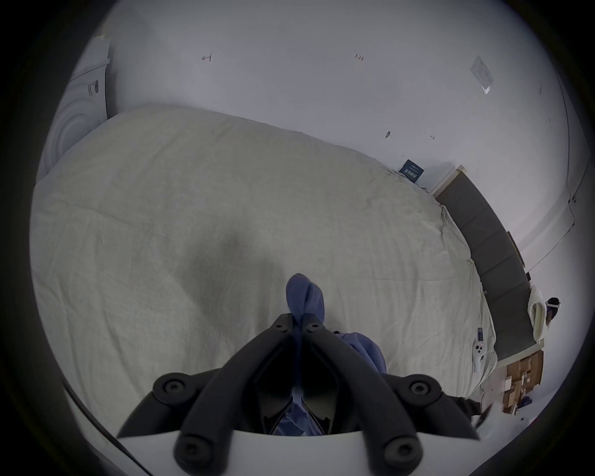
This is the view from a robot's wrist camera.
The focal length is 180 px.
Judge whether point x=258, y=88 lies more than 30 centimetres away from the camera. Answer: yes
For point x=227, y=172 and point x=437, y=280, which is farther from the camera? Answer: point x=437, y=280
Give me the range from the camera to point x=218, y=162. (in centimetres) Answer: 40.5 centimetres
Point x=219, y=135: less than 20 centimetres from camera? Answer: no
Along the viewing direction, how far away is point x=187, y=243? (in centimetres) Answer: 26.1 centimetres
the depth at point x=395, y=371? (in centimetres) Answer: 25.8 centimetres
